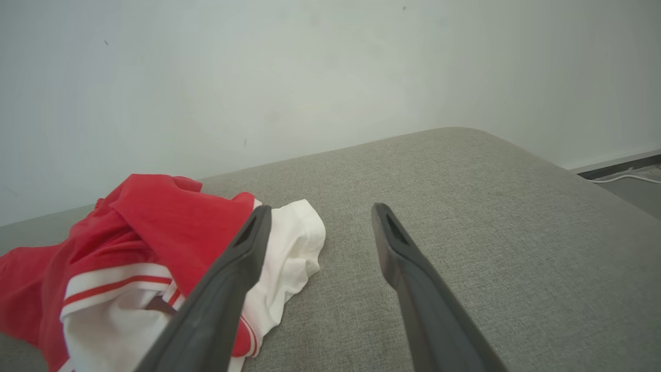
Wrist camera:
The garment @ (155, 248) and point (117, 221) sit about twenty-seven millimetres from each other.
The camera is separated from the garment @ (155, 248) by one hundred forty-two millimetres.
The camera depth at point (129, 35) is four hundred twenty-six millimetres.
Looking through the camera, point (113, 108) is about four hundred seventy-seven millimetres away.
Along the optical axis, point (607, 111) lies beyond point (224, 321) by five hundred fifty-seven millimetres.
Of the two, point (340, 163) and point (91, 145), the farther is point (91, 145).
